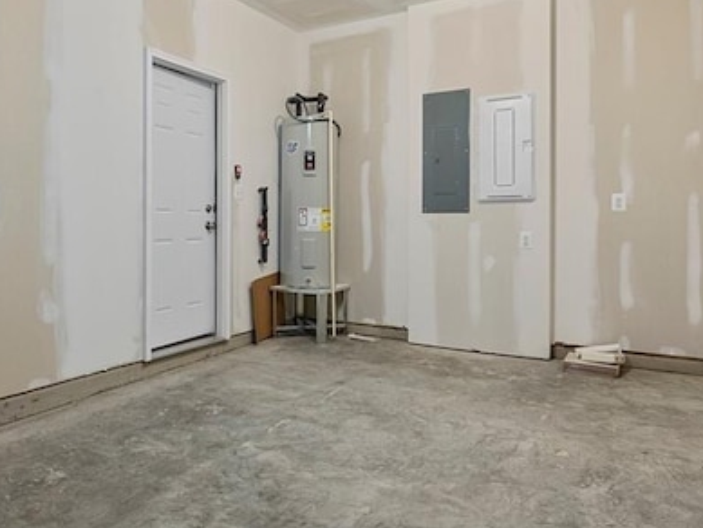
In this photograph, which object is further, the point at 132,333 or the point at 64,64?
the point at 132,333

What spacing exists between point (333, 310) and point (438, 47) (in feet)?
8.51

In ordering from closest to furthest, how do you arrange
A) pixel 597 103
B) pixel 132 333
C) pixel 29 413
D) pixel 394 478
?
pixel 394 478 < pixel 29 413 < pixel 132 333 < pixel 597 103

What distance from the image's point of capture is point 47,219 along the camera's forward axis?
304cm

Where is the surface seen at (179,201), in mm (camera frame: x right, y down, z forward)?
(-1396, -507, 4209)

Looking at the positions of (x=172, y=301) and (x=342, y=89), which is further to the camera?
(x=342, y=89)

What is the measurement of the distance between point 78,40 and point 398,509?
3.16 m

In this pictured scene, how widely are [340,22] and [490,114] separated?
1.84 meters

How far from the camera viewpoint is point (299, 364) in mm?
4354

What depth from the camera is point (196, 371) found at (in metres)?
4.04

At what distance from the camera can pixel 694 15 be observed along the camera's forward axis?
422cm

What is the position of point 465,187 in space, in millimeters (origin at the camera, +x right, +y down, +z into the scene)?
(964, -686, 4865)

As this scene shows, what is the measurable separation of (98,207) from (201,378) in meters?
1.41

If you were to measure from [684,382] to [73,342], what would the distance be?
13.6ft

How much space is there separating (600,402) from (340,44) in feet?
12.8

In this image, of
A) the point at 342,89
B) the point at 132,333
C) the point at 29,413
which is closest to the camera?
the point at 29,413

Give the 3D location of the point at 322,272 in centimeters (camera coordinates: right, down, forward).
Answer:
(-30, 6, 522)

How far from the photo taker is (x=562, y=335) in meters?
4.75

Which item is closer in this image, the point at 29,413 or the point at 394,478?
the point at 394,478

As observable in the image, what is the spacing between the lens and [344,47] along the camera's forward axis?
5400 millimetres

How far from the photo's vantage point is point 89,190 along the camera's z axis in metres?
3.30

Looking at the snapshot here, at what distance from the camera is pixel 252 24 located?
4841 mm

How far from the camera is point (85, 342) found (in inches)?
131
